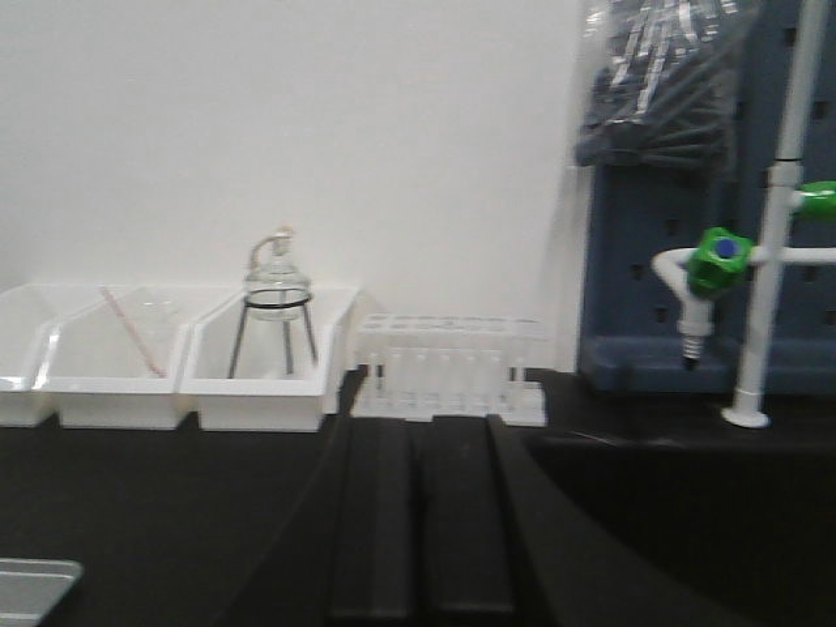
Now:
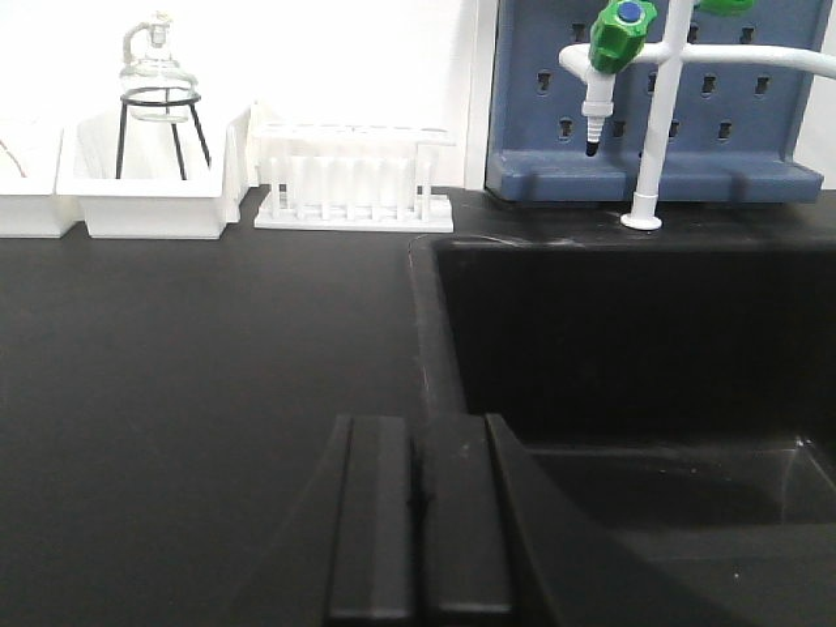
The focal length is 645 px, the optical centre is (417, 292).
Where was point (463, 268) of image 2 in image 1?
[558, 468]
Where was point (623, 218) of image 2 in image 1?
[725, 413]
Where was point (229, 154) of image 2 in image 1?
[333, 352]
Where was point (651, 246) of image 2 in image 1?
[756, 447]
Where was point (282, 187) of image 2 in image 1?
[379, 371]
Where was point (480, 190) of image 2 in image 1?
[572, 372]
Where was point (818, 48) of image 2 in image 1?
out of view
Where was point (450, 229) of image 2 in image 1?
[542, 422]
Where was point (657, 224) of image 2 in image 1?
[762, 420]
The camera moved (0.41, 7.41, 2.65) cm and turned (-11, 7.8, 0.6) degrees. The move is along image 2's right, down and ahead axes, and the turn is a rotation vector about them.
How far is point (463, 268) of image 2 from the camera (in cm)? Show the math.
In image 1: (558, 468)
Lens distortion: small
Corrected for the turn = (558, 468) rotated by (11, -7.8, -0.6) degrees = (466, 337)
Parallax in y = 337 - 268 = 69 px
Pixels from centre = 337 - 292 = 45 px
Depth = (focal length · move down - pixels from centre · move ahead) / parallax = (645 · 7.41 - 45 · 2.65) / 69 = (4779.45 - 119.25) / 69 = 4660.2 / 69 = 67.5 cm
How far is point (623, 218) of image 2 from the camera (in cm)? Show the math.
In image 1: (725, 413)
Lens distortion: small
Corrected for the turn = (725, 413) rotated by (11, -7.8, -0.6) degrees = (620, 282)
Parallax in y = 282 - 218 = 64 px
Pixels from centre = 282 - 292 = -10 px
Depth = (focal length · move down - pixels from centre · move ahead) / parallax = (645 · 7.41 - (-10) · 2.65) / 64 = (4779.45 - (-26.5)) / 64 = 4805.95 / 64 = 75.1 cm
